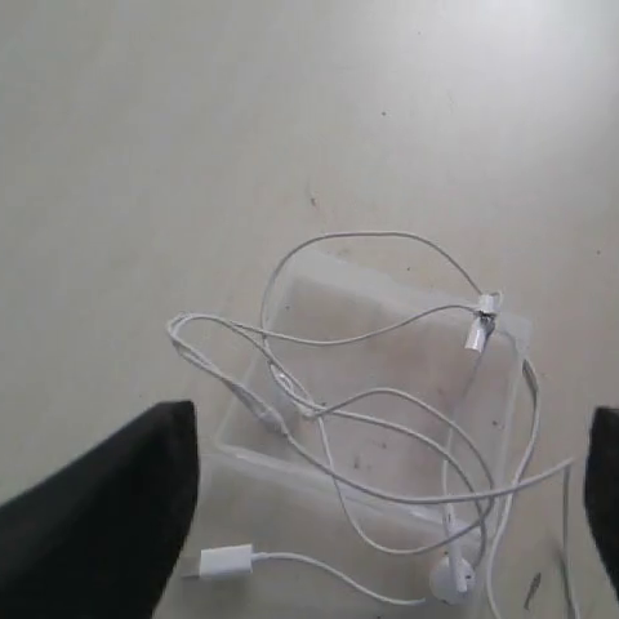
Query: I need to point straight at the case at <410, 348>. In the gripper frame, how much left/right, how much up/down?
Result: The alignment correction needed for the case at <410, 348> in gripper coordinates is 0.5 centimeters to the right and 5.6 centimeters down.
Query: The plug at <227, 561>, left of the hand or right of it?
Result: It's left for the plug at <227, 561>.
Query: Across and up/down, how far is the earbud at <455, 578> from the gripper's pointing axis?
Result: You'd move 2.1 centimeters to the right and 11.6 centimeters down.
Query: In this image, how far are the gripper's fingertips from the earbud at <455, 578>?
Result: It measures 14.4 centimeters.
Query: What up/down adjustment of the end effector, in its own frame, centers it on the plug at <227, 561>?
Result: The TCP, moving up or down in the gripper's own frame to center on the plug at <227, 561>, needs to go 10.5 centimeters down.
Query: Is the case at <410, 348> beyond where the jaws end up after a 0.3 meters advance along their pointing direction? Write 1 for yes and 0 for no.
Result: 0
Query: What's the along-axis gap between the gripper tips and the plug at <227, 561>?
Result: The plug at <227, 561>: 8.0 centimeters.
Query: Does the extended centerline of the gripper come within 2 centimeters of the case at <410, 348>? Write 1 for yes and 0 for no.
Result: 0
